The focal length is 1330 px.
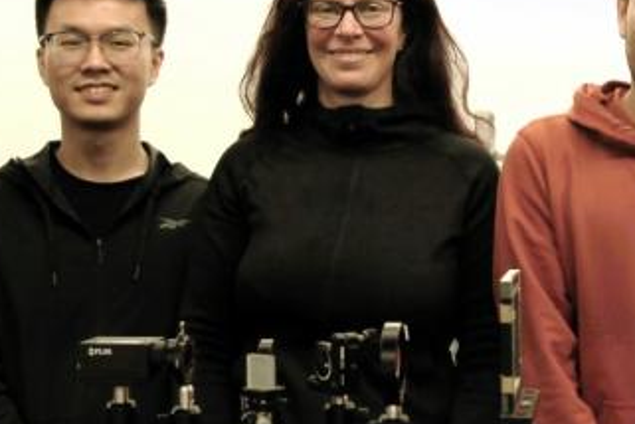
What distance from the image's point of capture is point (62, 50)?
2452 mm

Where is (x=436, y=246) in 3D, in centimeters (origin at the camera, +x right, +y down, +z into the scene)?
(19, 5, 209)

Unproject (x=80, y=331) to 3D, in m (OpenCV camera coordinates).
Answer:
(-0.41, 0.21, 2.34)

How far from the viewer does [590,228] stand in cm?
205

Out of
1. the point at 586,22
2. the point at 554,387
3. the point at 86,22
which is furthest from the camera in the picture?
the point at 586,22

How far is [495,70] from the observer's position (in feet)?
13.7

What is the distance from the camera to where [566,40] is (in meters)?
4.12

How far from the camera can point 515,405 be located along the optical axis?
1.42 m

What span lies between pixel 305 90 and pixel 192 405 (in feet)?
2.91

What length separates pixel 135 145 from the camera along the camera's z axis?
253 centimetres

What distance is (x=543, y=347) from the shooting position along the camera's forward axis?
6.51 feet

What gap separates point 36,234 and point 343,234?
2.03 feet

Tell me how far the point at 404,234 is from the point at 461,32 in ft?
7.19

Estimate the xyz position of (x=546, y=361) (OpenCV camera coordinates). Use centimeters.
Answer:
(34, 22, 197)

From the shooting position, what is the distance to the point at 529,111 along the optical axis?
4152 millimetres

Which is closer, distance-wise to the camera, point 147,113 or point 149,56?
point 149,56

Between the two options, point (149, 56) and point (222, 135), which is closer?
point (149, 56)

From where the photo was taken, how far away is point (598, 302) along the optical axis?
2020mm

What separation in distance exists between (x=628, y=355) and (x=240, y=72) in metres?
2.56

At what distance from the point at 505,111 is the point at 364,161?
2073 millimetres

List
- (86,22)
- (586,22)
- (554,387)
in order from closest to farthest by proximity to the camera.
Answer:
(554,387) < (86,22) < (586,22)

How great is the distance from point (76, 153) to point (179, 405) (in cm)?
103

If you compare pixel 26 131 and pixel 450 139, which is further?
pixel 26 131
